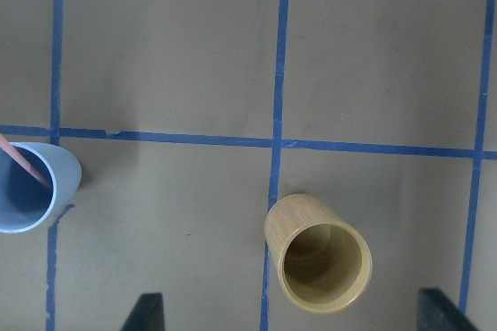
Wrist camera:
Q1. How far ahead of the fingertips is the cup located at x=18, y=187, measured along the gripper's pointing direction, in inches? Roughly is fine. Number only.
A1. 11

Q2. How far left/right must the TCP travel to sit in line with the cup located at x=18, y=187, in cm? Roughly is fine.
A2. 26 left

